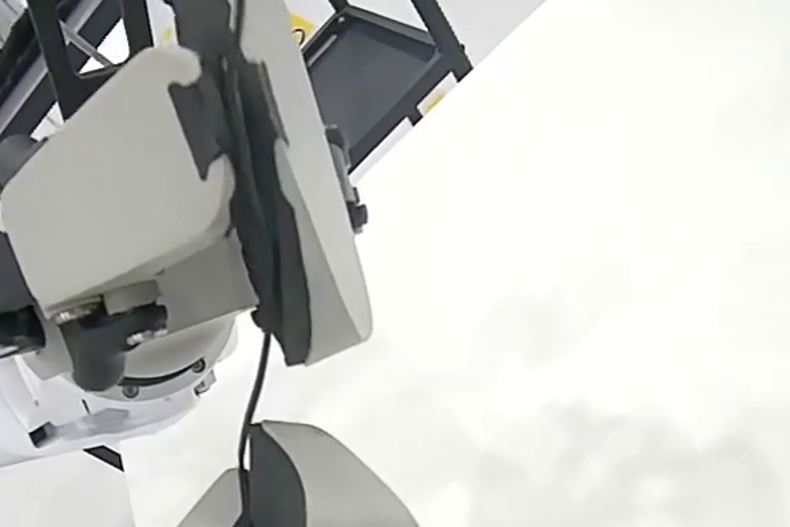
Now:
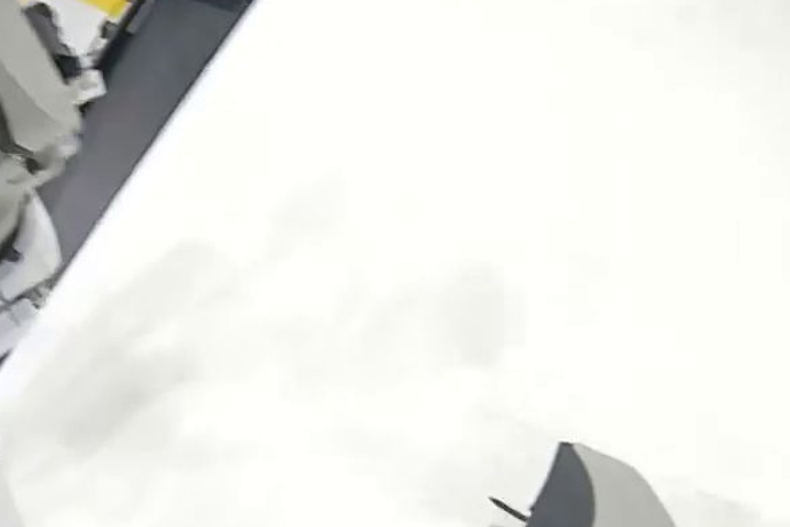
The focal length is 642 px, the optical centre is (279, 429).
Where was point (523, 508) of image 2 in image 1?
out of view
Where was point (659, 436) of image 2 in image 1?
out of view
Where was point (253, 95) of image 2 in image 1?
[458, 160]
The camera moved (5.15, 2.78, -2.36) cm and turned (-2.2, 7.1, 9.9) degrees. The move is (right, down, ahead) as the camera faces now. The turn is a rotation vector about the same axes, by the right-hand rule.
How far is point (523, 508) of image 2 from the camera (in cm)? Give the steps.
In image 1: out of view, so can't triangulate
Depth ≈ 25.6 cm
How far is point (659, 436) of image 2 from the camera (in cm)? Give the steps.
In image 1: out of view, so can't triangulate
Depth ≈ 23.3 cm
